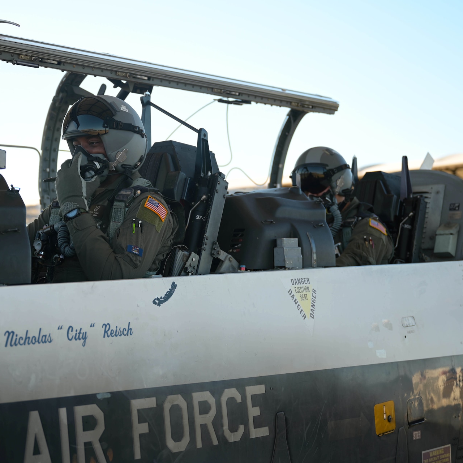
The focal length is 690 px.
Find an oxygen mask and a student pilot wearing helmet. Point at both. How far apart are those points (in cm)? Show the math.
Oxygen mask: pixel (330, 210), depth ≈ 380.8 cm
Student pilot wearing helmet: pixel (107, 197), depth ≈ 264.1 cm
Gap across the image ≈ 111.9 cm
Depth gap = 380.8 − 264.1 = 116.7 cm
Total distance = √(gap across the image² + depth gap²) = √(111.9² + 116.7²) = 161.7 cm
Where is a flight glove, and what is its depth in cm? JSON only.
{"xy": [73, 185], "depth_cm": 244.0}
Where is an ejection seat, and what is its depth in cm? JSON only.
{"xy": [188, 202], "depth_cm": 271.3}
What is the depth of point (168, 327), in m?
2.002
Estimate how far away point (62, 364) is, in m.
1.850
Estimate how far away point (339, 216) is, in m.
3.765
